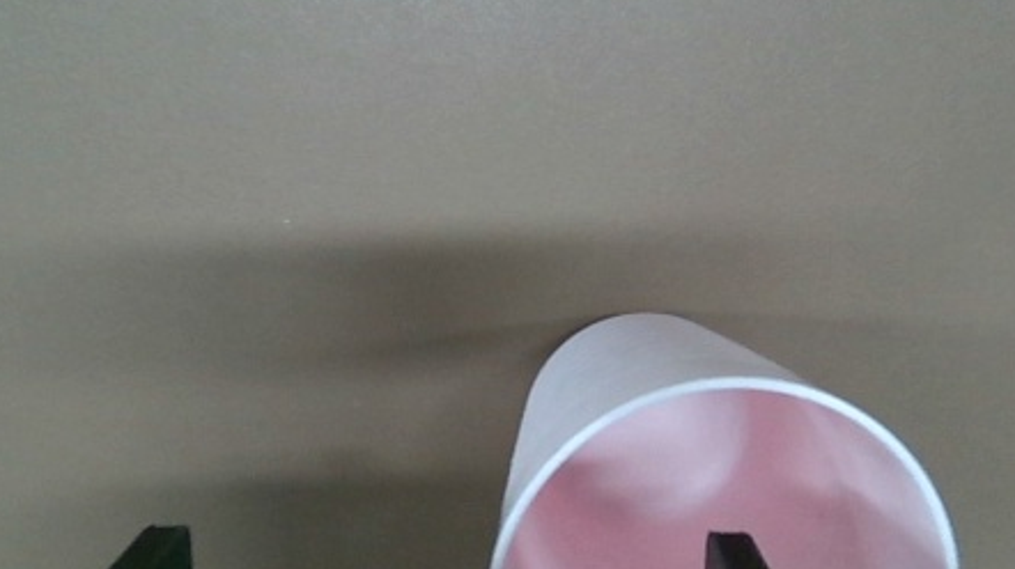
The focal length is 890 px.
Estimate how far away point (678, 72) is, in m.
0.208
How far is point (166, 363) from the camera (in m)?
0.213
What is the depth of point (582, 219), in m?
0.211
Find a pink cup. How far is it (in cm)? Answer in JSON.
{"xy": [667, 434], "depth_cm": 21.6}
